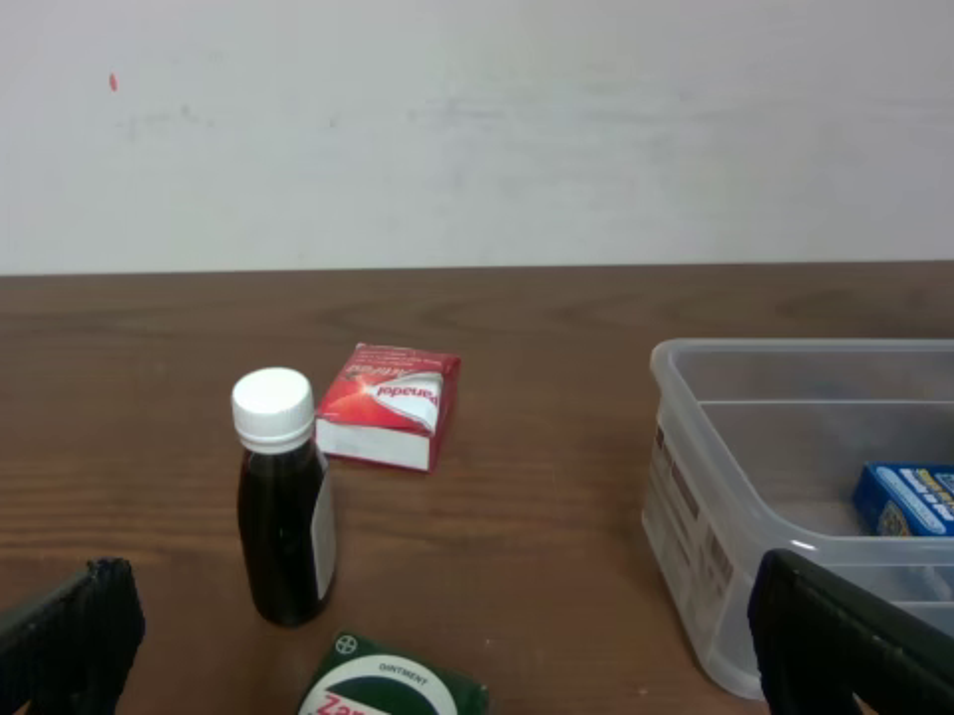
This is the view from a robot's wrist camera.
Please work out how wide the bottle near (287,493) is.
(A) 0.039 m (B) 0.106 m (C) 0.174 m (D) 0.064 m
(A)
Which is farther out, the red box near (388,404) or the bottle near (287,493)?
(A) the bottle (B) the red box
(B)
